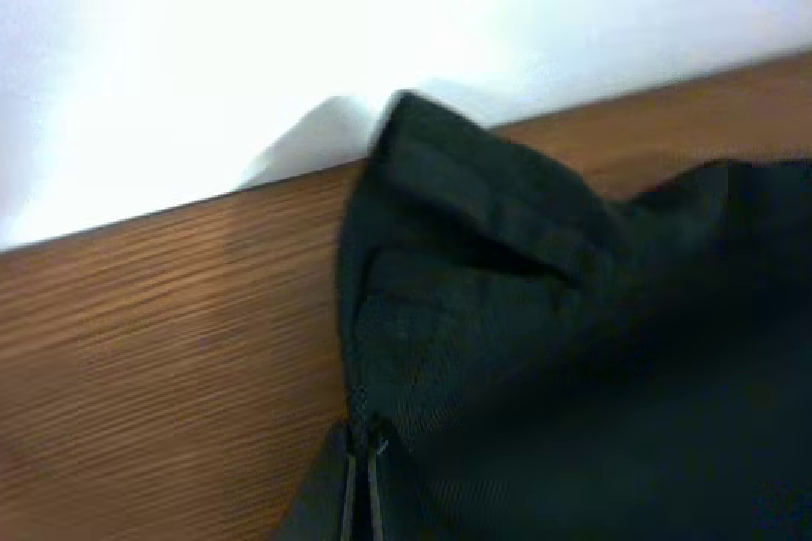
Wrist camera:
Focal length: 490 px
In the approach direction, what's the distance between the fingertips and the black garment at pixel column 596, row 343? I need it in cm.
~4.0 centimetres
Is the black garment at pixel column 596, row 343 positioned to the left or right of the gripper in this frame?
right
